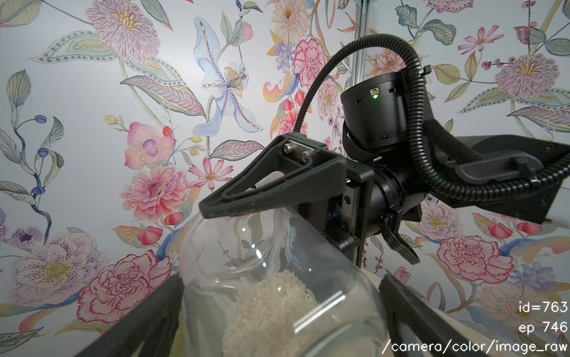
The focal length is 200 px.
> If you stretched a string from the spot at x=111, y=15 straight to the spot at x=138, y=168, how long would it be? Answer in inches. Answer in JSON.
{"estimate_in": 9.9}
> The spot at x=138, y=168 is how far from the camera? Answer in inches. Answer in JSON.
{"estimate_in": 15.7}
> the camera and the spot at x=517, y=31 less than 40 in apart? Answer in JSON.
{"estimate": true}
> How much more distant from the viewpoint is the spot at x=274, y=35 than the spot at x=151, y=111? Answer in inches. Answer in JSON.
{"estimate_in": 6.2}
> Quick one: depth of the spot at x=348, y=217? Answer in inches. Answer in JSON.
{"estimate_in": 5.2}
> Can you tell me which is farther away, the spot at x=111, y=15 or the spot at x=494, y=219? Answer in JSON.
{"estimate": "spot at x=494, y=219"}
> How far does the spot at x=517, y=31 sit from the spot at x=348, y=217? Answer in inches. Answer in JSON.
{"estimate_in": 29.7}
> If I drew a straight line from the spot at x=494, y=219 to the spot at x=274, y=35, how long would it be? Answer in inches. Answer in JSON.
{"estimate_in": 30.5}
